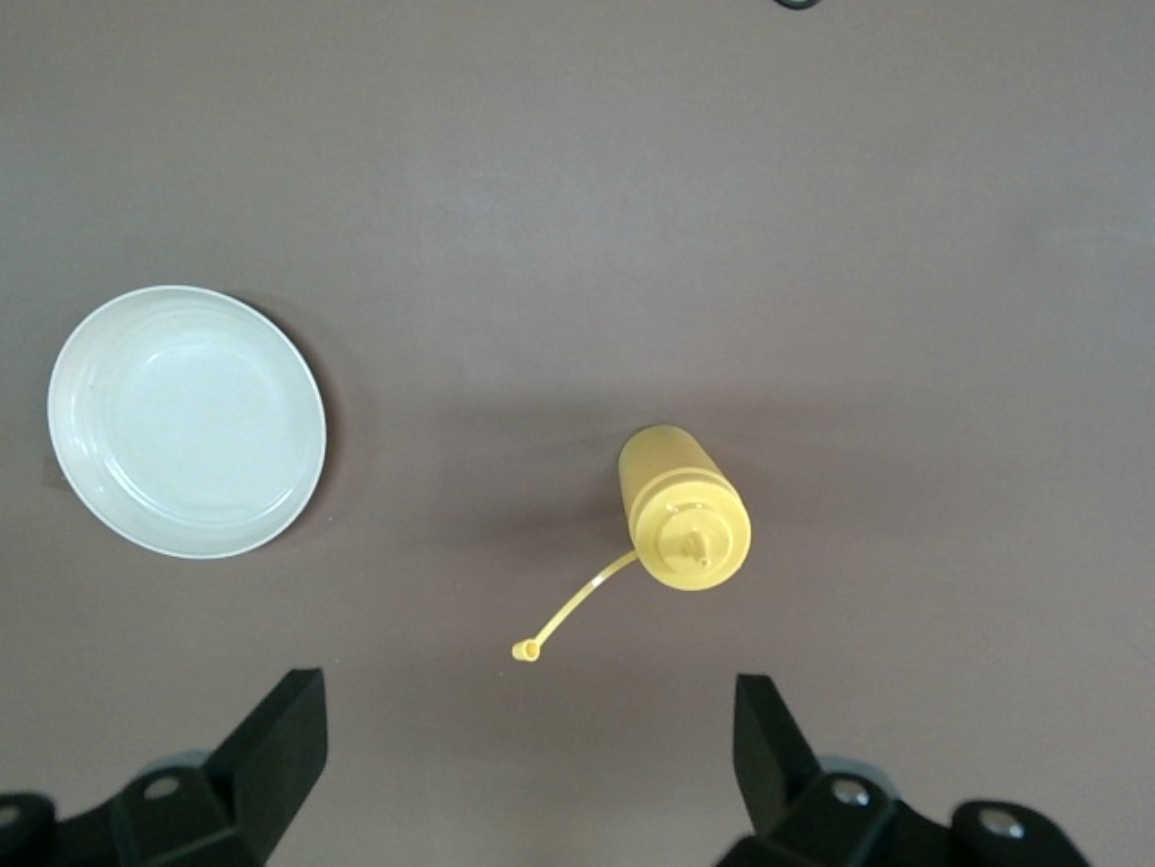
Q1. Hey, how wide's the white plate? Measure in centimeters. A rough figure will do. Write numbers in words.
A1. Twenty centimetres.

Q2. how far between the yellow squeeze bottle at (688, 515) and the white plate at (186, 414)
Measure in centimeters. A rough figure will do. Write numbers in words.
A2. Thirty-nine centimetres.

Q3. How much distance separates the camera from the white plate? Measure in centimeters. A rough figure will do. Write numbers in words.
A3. Fifty-two centimetres.

